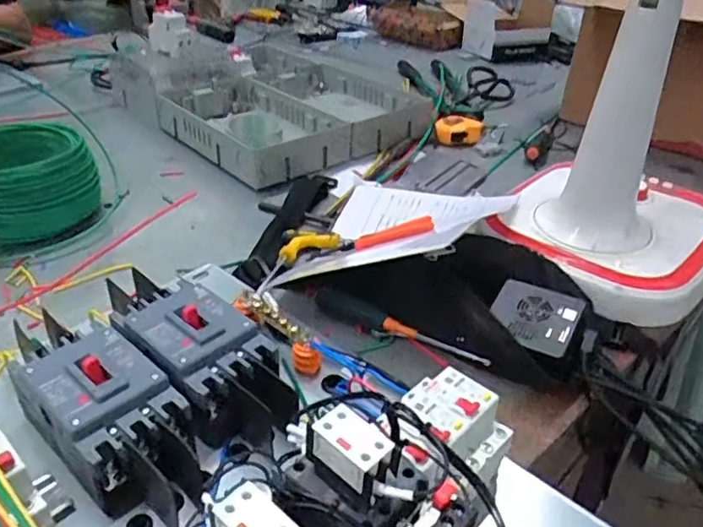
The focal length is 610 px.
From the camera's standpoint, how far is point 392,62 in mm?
1381

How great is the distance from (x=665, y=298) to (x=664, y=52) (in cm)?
26.8

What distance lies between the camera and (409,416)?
35.0cm

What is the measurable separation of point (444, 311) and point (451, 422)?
176 mm

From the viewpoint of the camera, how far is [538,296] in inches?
22.07

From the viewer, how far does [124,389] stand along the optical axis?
425mm

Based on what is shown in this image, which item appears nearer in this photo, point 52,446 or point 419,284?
point 52,446

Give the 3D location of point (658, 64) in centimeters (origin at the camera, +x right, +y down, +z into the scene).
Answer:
(34.0, -22.0, 67.5)

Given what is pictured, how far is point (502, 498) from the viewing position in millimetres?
447

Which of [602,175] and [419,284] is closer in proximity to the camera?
[419,284]

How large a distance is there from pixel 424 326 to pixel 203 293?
0.692ft

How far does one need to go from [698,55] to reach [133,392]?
0.860m

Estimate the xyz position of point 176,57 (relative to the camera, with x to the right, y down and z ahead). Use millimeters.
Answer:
(-309, -362, 1064)

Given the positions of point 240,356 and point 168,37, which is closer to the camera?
point 240,356

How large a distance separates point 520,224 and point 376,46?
962mm

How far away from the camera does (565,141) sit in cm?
104.7

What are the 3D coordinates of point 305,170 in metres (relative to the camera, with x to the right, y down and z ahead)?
(-0.067, -0.136, 0.879)

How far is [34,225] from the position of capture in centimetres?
73.3

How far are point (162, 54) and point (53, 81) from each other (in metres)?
0.291

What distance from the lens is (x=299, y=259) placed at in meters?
0.699

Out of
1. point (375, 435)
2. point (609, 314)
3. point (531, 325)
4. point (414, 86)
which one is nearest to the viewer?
point (375, 435)

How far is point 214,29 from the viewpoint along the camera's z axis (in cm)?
154.3

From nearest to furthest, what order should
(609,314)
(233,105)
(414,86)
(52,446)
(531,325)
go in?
(52,446) < (531,325) < (609,314) < (233,105) < (414,86)
